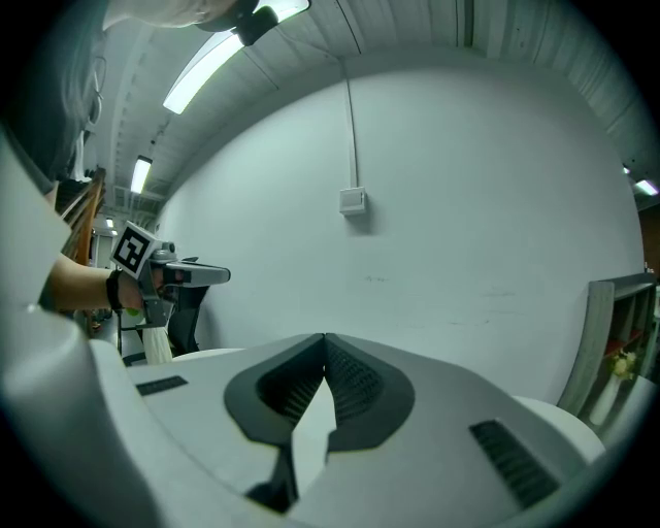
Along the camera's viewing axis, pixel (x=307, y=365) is 3.4 inches out.
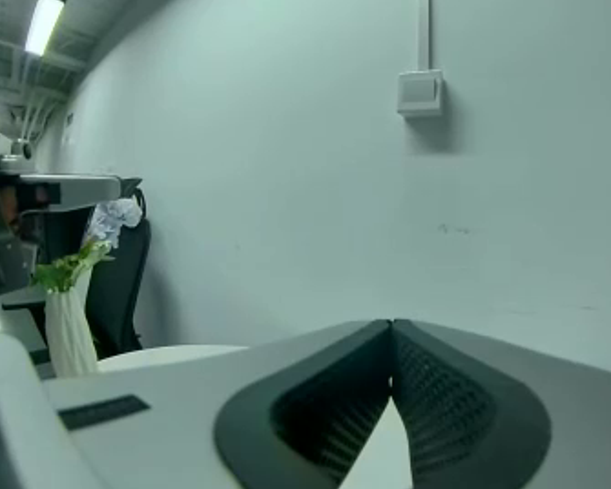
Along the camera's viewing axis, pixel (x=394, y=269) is 21.4 inches out.
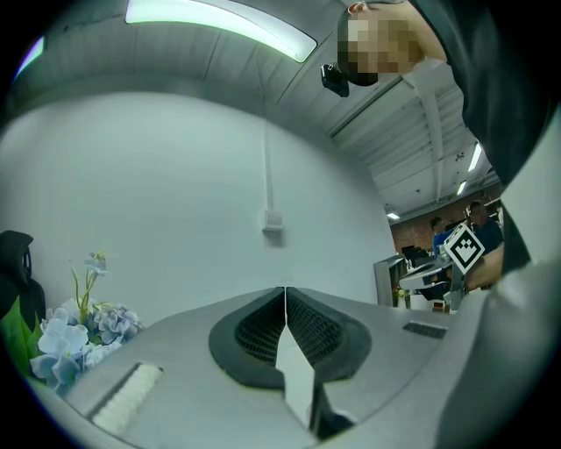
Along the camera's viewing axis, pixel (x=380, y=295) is 35.7 inches out.
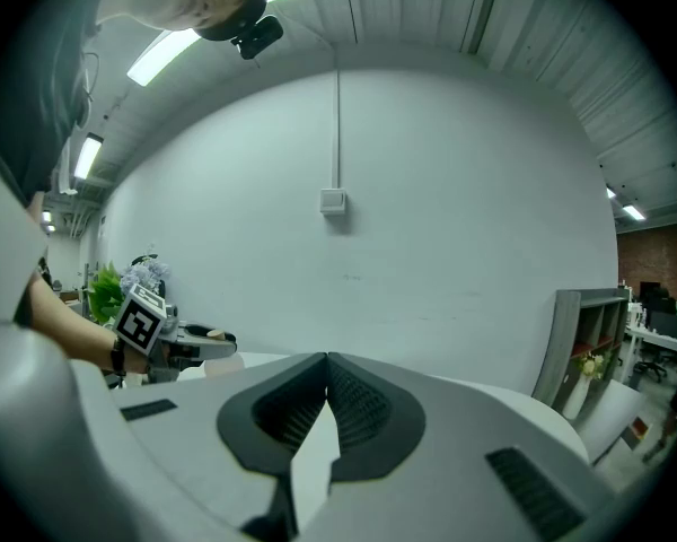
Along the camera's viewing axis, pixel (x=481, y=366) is 19.6 inches out.
